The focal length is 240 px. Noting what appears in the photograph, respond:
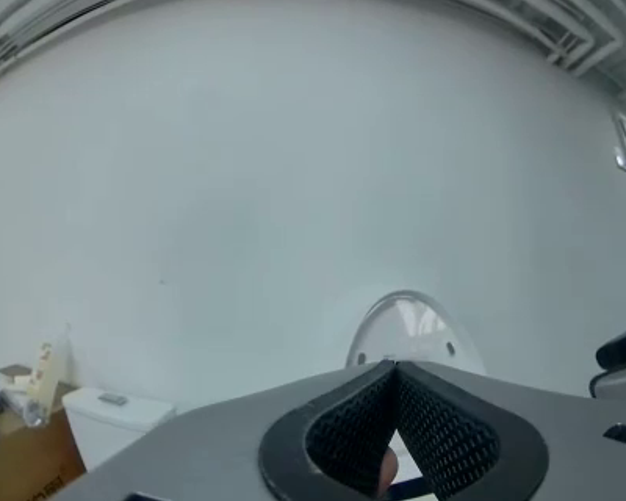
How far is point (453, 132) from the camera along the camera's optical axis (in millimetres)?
757

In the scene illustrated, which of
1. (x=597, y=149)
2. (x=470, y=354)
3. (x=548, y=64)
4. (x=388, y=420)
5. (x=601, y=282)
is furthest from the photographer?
(x=548, y=64)

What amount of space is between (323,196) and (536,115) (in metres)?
1.22

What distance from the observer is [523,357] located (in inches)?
24.44

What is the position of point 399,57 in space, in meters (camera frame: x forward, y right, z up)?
(0.817, 0.324, 0.864)

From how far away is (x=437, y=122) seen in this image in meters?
0.77

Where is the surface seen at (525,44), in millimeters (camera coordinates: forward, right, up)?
(839, 1291, 1442)

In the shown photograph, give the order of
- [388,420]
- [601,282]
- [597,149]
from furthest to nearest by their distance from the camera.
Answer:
[597,149]
[601,282]
[388,420]

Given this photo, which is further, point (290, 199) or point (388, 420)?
point (290, 199)

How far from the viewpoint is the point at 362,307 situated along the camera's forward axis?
0.69 metres

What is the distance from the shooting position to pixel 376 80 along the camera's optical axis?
0.80 m

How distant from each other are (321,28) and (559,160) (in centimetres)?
134.6

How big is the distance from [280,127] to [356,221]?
418 millimetres

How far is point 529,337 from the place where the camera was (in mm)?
629

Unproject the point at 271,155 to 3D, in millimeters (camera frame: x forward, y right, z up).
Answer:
(768, -144, 305)

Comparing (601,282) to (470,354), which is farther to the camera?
(601,282)

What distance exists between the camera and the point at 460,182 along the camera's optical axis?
2.385 feet

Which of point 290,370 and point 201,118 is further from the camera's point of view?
point 201,118

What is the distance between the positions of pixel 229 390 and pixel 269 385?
13.0 centimetres

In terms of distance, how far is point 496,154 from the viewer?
0.74 metres

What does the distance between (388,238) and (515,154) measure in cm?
74.3

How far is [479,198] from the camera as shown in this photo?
2.348 ft

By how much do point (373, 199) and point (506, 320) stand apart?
26.06 inches
